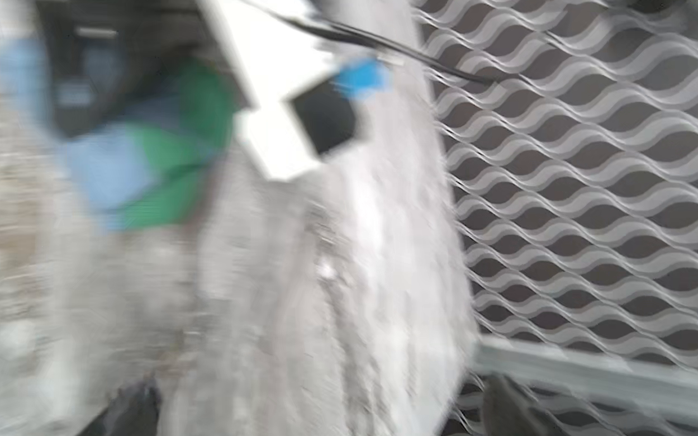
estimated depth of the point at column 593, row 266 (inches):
22.6
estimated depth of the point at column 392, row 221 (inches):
17.3
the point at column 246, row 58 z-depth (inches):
5.4
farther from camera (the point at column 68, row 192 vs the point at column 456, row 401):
point at column 456, row 401
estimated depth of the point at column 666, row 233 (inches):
20.2
